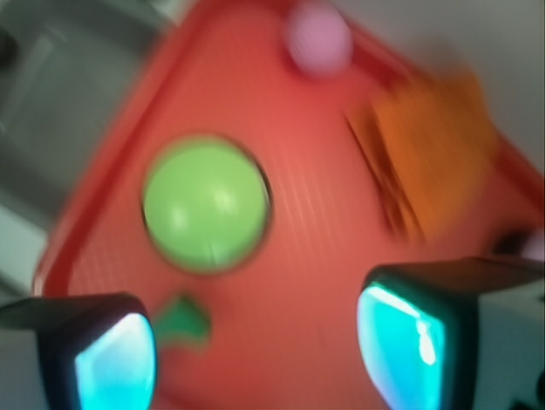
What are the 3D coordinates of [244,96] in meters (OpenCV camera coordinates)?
(-0.011, -0.080, 0.199)

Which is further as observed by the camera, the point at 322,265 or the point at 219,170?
the point at 322,265

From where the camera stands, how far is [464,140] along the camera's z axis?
17.2cm

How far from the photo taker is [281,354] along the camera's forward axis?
0.196 m

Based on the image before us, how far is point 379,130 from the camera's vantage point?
0.197 metres

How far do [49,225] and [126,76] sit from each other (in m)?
0.117

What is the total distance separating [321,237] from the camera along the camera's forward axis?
7.92 inches

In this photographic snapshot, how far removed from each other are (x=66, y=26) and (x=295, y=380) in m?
0.308

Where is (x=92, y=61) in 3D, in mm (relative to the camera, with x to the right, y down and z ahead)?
(-120, -106, 192)

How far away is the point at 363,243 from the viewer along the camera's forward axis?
0.204 metres

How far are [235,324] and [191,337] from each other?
0.040 meters

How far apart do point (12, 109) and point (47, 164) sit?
52 mm

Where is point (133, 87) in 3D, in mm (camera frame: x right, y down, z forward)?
(-89, -86, 194)

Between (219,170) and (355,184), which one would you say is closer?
(219,170)

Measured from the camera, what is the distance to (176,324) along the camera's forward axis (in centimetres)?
16.1

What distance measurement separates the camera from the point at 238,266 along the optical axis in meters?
0.195

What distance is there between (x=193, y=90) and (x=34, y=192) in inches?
5.22

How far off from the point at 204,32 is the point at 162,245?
154 millimetres

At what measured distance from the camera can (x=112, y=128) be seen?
0.576 ft

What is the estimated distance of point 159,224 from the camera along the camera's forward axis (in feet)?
0.523
